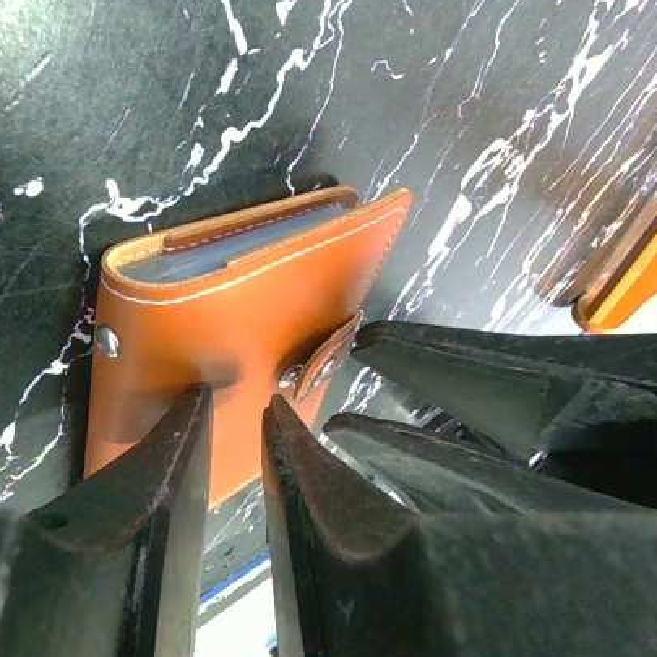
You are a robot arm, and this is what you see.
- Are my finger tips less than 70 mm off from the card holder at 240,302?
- yep
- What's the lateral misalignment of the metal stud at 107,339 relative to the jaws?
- left 0.9 in
